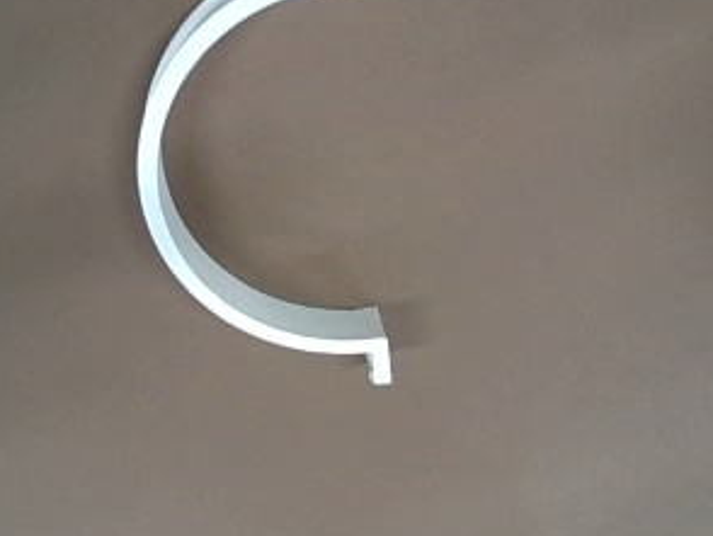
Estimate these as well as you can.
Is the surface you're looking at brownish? Yes, it's brownish.
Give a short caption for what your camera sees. Curved white piece on a plain brown surface
Of the spot at pixel (44,100) and the spot at pixel (343,352), which has the smaller depth? Return JSON. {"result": "spot at pixel (44,100)"}
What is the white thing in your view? It looks like a curved plastic band or bracket with a small bent tab at one end.
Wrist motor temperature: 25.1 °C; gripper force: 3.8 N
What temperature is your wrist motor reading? My wrist motor is reading 25.1 °C.
